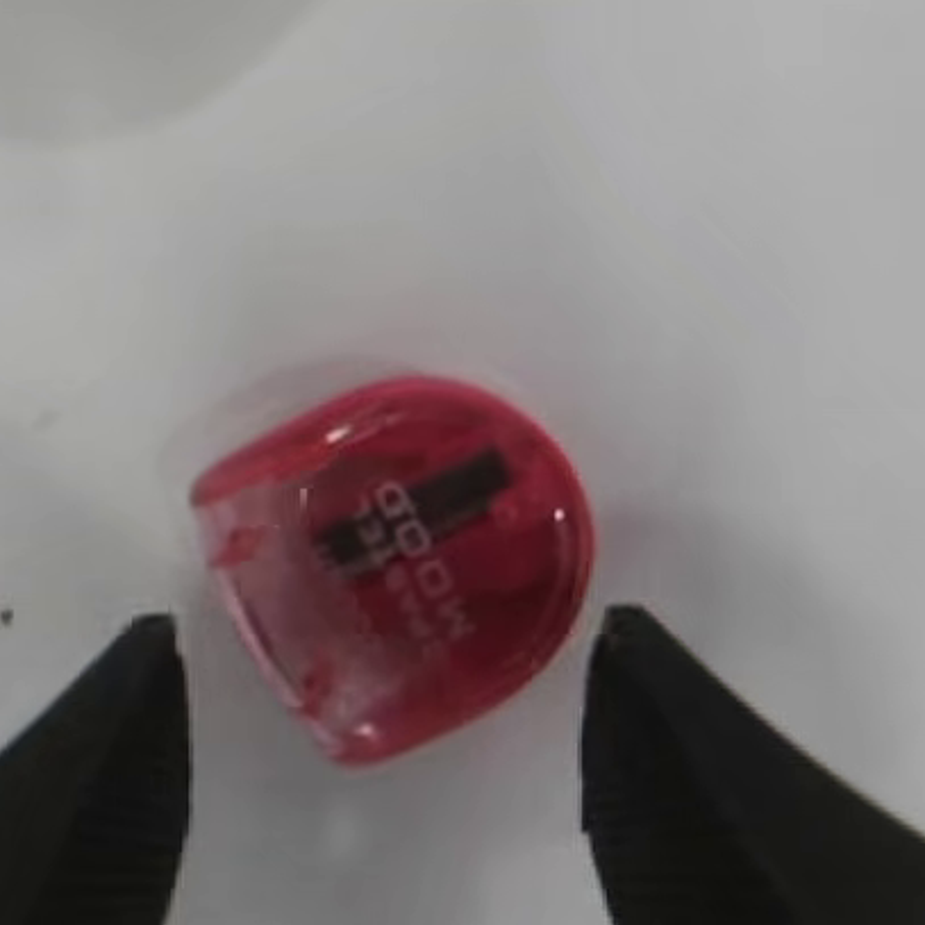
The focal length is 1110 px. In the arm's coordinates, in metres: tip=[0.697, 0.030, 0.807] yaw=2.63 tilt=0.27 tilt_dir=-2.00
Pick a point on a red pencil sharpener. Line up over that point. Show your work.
Red pencil sharpener: at (398, 555)
Where the gripper would land: (380, 643)
Gap right in the picture ≈ 0.002 m
Gap up in the picture ≈ 0.010 m
Picture right, in the arm's axes = (cos(yaw), sin(yaw)) = (cos(2.63), sin(2.63)) = (-0.872, 0.490)
Picture up, in the arm's axes = (-sin(yaw), cos(yaw)) = (-0.490, -0.872)
Move = gap right * picture right + gap up * picture up = 0.002 * (-0.872, 0.490) + 0.010 * (-0.490, -0.872) = (-0.007, -0.008) m
Goal = tip + move = (0.697, 0.030) + (-0.007, -0.008) = (0.690, 0.022) m
Length of the move = sqrt((-0.007)^2 + (-0.008)^2) = 0.011 m
Lined up before the move (within 0.02 m)? 0.011 < 0.02, so yes
